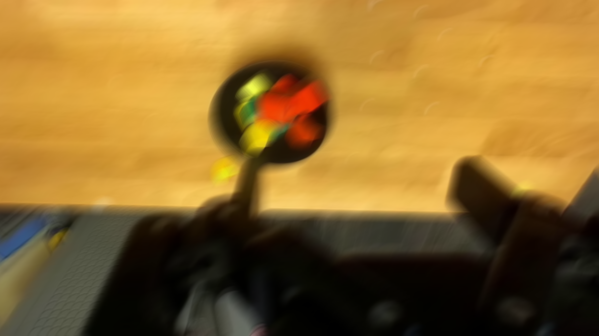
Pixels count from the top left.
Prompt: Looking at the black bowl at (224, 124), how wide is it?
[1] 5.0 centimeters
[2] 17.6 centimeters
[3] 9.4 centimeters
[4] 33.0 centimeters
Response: [2]

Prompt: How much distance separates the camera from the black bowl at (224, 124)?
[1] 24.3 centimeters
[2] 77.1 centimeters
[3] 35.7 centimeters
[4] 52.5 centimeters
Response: [4]

